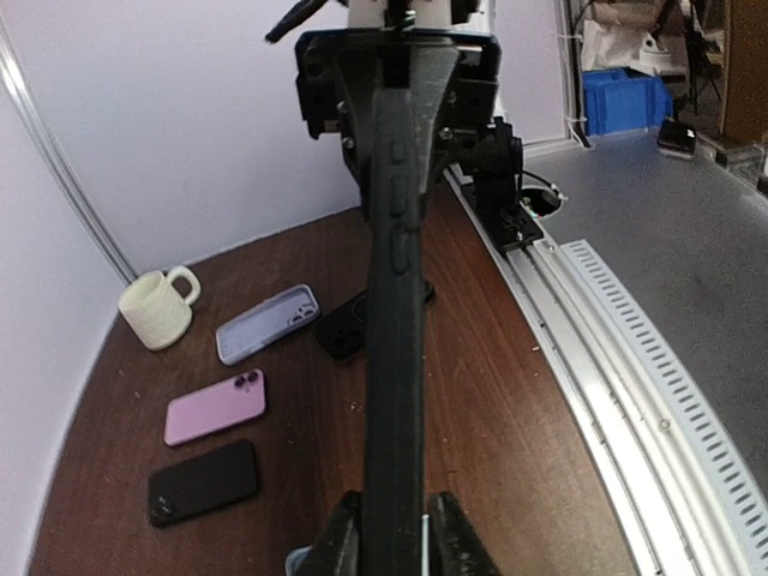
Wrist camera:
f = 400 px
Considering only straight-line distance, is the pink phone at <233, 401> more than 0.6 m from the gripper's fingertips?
no
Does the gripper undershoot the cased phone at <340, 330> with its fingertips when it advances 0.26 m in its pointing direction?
yes
